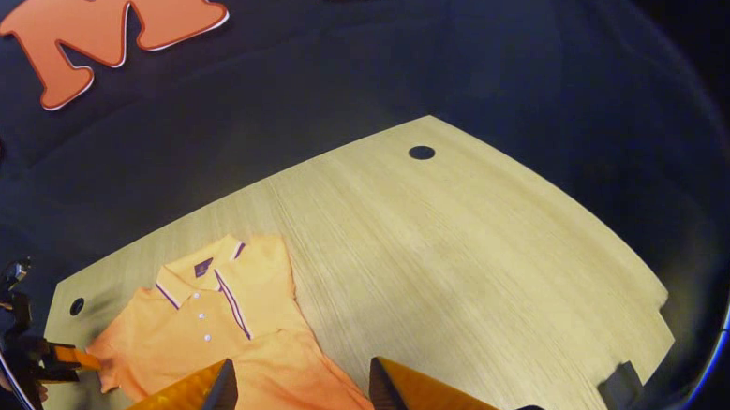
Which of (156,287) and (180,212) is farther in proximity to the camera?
(180,212)

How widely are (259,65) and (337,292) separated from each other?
43.6cm

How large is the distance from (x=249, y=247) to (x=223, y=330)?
0.163 m

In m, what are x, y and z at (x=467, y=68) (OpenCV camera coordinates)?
(0.266, -0.373, 0.634)

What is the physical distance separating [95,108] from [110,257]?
406mm

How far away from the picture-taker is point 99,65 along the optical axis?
0.945 feet

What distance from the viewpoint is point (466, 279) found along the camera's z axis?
362 mm

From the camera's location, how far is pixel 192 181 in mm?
534

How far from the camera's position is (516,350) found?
0.273 meters

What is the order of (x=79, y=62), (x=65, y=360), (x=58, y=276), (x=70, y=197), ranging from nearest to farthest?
(x=65, y=360), (x=79, y=62), (x=70, y=197), (x=58, y=276)

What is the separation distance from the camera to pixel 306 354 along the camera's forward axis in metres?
0.300

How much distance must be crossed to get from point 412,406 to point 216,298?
38.2 centimetres

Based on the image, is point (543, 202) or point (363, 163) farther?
point (363, 163)

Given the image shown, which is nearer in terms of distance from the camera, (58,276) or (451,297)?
(451,297)

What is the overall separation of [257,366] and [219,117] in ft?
1.522

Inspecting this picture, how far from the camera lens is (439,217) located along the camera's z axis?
45.6cm

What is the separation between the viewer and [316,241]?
1.495 ft

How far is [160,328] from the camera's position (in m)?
0.335

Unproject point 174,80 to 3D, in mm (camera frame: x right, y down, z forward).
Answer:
(-294, -249, 388)

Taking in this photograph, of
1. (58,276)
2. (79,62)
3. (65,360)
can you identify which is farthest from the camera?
(58,276)

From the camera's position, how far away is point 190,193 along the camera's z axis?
0.550 m

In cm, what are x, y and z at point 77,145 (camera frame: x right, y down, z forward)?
(-49.7, -14.9, 34.5)

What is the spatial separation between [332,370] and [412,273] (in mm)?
171
